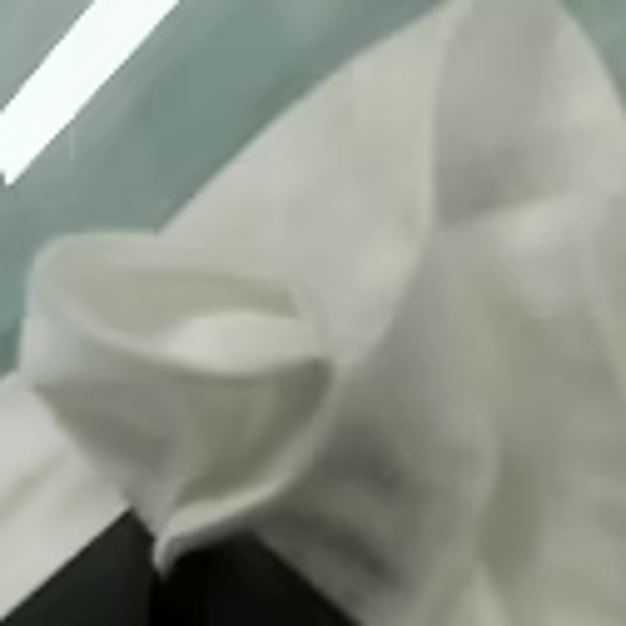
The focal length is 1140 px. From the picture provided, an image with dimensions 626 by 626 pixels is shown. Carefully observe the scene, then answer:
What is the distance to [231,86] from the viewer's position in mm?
187

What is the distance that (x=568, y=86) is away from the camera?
0.488 feet

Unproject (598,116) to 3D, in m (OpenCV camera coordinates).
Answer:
(0.035, -0.024, 0.146)

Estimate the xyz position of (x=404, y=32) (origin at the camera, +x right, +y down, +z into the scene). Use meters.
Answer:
(0.013, -0.039, 0.162)

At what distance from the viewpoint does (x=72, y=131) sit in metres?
0.219

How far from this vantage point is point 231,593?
150 millimetres

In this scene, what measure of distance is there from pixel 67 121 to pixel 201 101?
4.0 cm

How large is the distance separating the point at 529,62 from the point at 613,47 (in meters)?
0.011

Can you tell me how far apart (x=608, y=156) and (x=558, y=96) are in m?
0.010

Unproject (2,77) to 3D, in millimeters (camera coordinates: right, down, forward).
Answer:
(-65, -50, 232)

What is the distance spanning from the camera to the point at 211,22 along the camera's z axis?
0.615ft

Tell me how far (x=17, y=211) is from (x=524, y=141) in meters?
0.124

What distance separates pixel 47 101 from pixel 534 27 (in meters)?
0.109

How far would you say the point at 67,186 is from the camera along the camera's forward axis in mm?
222

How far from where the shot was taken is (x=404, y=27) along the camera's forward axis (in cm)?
16.2

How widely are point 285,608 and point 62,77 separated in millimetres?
120

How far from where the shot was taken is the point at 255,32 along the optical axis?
181 mm

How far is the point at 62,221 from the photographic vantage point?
0.226 m
